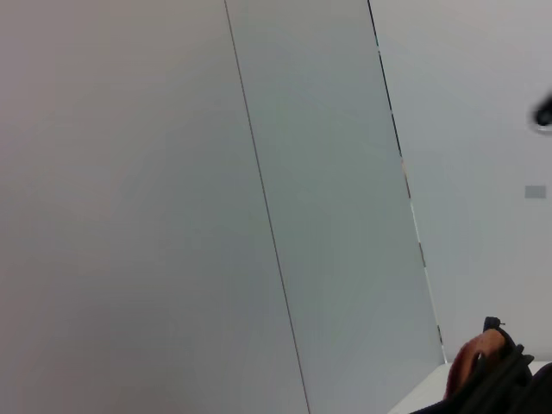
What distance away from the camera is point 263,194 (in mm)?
696

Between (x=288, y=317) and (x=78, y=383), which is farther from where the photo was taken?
(x=288, y=317)

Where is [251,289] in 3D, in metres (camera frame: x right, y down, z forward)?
(-0.024, 0.100, 0.654)

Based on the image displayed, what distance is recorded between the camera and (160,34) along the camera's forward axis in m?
0.61

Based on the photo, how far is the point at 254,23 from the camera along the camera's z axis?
0.73m

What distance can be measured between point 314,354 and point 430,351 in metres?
0.32

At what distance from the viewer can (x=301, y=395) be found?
69.1cm

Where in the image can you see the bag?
(509, 379)

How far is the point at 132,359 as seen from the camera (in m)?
0.52

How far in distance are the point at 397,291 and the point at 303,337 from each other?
0.26 metres

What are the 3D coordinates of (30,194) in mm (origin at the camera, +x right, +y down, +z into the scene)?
(-215, -13, 477)

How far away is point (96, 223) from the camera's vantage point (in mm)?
517

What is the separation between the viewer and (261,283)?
26.34 inches

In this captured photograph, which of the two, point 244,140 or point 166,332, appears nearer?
point 166,332

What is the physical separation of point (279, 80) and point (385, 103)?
285 millimetres

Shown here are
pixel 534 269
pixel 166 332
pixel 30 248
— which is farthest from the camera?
pixel 534 269

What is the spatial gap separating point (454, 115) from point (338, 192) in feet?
0.88

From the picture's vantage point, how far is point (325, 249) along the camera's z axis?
77.4 centimetres
